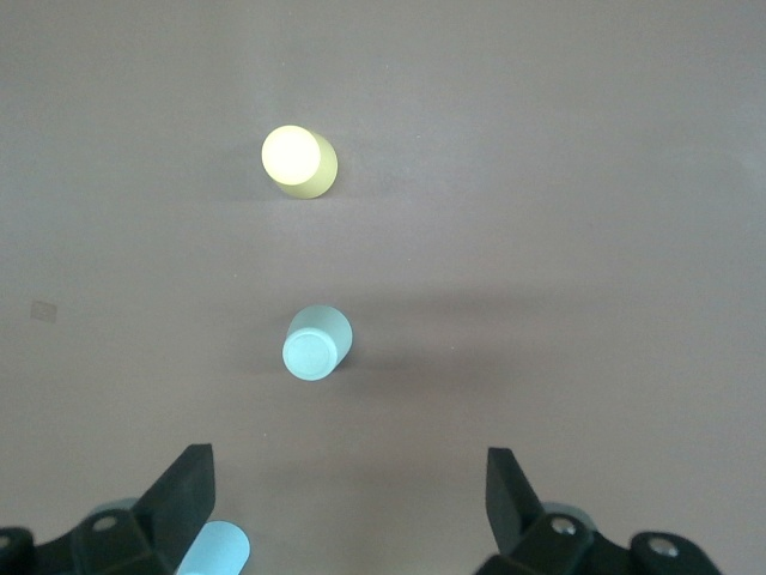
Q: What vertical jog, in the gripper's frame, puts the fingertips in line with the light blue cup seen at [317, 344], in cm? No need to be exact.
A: Down: 3 cm.
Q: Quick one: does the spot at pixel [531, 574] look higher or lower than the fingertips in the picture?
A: Lower.
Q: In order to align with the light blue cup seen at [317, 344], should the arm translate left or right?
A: Left.
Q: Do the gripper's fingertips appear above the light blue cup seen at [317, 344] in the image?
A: No.
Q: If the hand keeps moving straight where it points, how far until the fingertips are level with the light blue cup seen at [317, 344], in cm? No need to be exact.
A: ~31 cm.
